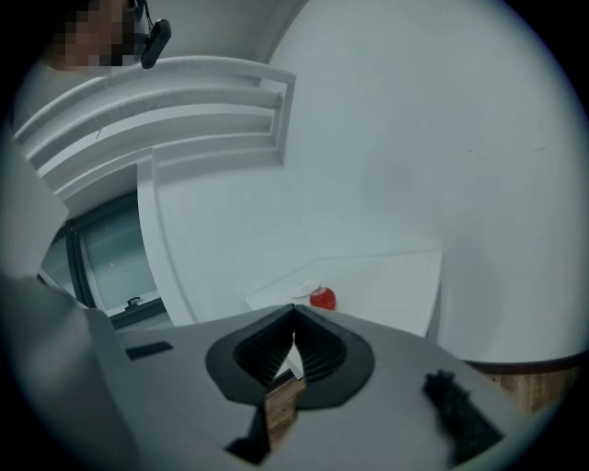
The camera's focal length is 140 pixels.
camera to the spot at pixel (256, 271) distance pls
83.8 cm
How much distance lies between the spot at pixel (403, 145) and the spot at pixel (421, 289), point to point?
51.2 cm
Distance between the spot at pixel (261, 155) and the spot at pixel (242, 254) please
77.4 cm
Distance of the spot at pixel (213, 173) from the lens?
79.8 cm
closer to camera: the spot at pixel (421, 289) or the spot at pixel (208, 227)?
The spot at pixel (421, 289)
Is the spot at pixel (403, 145) farther from the camera than the spot at pixel (242, 254), or is it the other way around?
The spot at pixel (242, 254)
What is the Euclidean distance between the spot at pixel (208, 227) and the spot at pixel (213, 173)?
37.1 cm
From where this photo was taken, how far away is the spot at pixel (261, 155)?
100.4 cm
